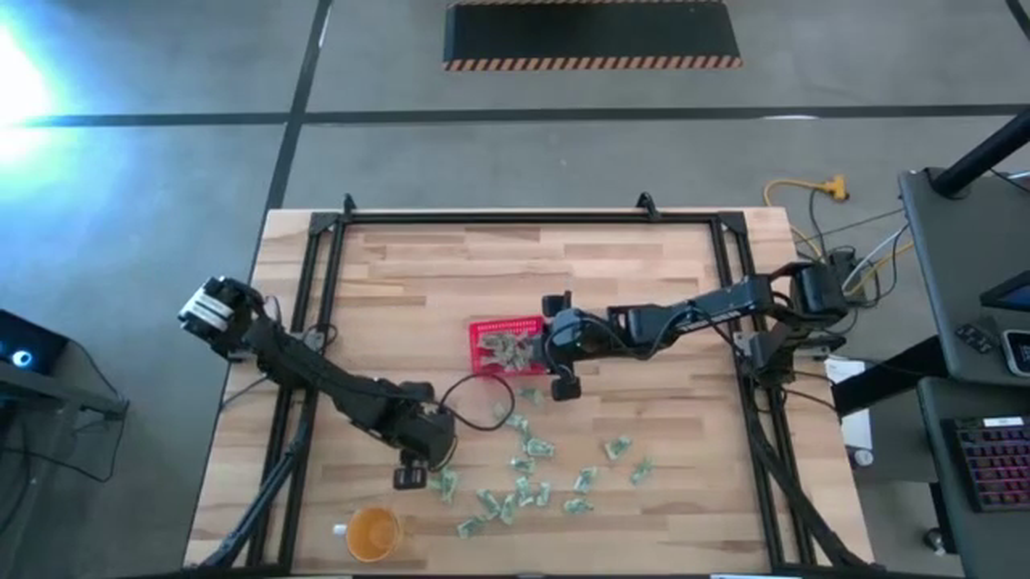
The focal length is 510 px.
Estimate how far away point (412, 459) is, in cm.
88.1
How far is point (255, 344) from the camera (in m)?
0.653
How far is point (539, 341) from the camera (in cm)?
86.0
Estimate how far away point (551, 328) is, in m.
0.925
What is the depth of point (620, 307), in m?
0.825
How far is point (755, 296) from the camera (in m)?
0.684
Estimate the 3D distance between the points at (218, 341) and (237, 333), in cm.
7.7
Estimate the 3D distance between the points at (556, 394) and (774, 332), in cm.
37.9
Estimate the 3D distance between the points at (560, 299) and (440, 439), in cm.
32.5
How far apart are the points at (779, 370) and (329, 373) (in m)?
0.749
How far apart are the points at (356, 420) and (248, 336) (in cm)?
18.6
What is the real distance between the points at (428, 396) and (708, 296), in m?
0.510
